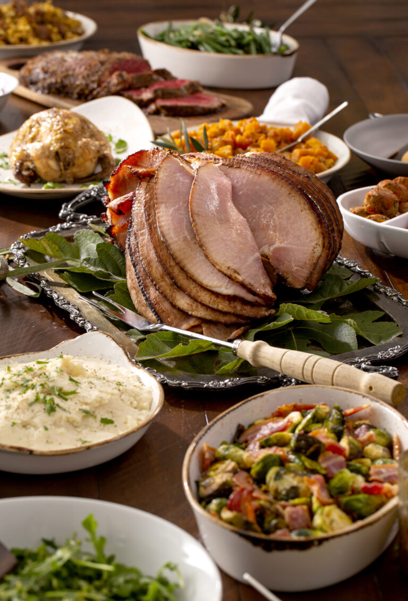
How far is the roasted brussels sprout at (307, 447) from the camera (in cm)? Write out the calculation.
Opposite edges: (292, 438), (324, 450)
True size ≈ 2.8 cm
Apparent size = √((324 - 292)² + (450 - 438)²) = 34 px
Focal length ≈ 1840 px
Depth = focal length · true size / apparent size = 1840 · 2.8 / 34 = 151.5 cm
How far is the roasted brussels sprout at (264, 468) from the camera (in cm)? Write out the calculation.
Opposite edges: (252, 477), (278, 454)
True size ≈ 2.8 cm
Apparent size = √((278 - 252)² + (477 - 454)²) = 35 px
Depth = focal length · true size / apparent size = 1840 · 2.8 / 35 = 147.2 cm
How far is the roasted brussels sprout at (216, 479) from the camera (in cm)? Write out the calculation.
Opposite edges: (198, 483), (232, 483)
True size ≈ 2.8 cm
Apparent size = 232 - 198 = 34 px
Depth = focal length · true size / apparent size = 1840 · 2.8 / 34 = 151.5 cm
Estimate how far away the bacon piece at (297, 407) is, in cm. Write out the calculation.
Opposite edges: (274, 414), (314, 404)
True size ≈ 3.5 cm
Apparent size = √((314 - 274)² + (414 - 404)²) = 41 px
Depth = focal length · true size / apparent size = 1840 · 3.5 / 41 = 157.1 cm
